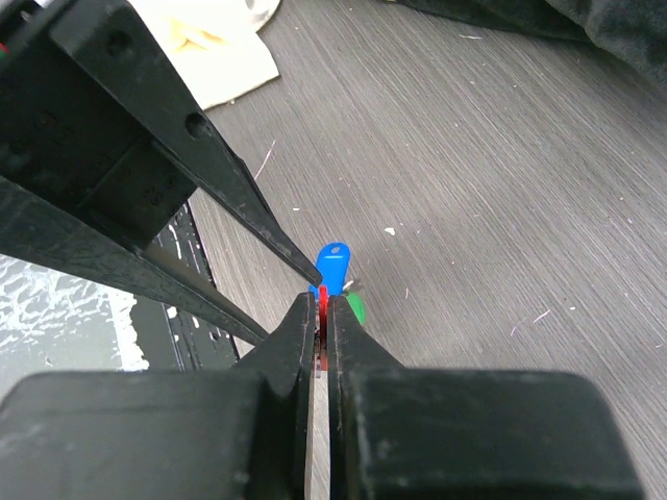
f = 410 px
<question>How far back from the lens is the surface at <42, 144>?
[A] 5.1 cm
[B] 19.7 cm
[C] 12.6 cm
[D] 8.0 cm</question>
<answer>[C]</answer>
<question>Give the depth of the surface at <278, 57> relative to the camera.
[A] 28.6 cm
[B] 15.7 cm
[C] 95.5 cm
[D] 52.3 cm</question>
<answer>[D]</answer>
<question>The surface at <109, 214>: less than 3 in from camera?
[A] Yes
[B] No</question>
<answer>[B]</answer>
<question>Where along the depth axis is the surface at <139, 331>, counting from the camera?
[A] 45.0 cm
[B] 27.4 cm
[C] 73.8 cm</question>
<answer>[A]</answer>
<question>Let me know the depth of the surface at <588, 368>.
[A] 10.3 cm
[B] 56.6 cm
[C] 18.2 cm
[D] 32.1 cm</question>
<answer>[D]</answer>
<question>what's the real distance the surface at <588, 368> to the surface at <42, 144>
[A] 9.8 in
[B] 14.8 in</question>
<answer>[B]</answer>
